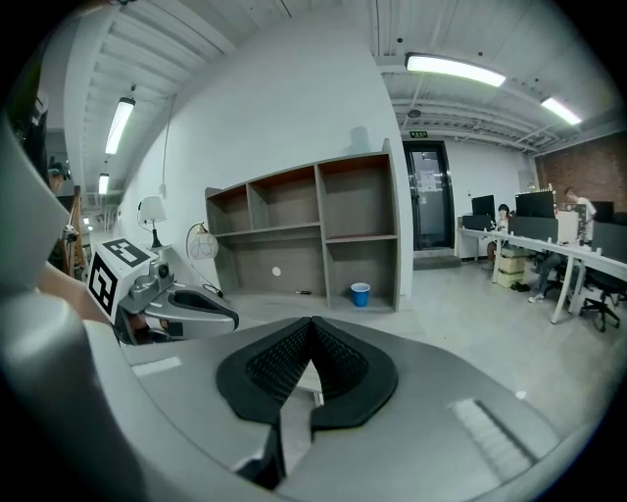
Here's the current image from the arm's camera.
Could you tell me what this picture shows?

A fisheye view from a gripper shows its open black jaws in front of a grey shelf unit holding a few small items, with a lamp on the left and people working at office desks on the right.

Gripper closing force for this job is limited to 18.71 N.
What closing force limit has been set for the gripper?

18.71 N

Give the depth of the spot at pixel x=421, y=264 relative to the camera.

265.2 centimetres

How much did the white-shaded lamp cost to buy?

The photo can't tell me its price.

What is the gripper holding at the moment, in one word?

Nothing

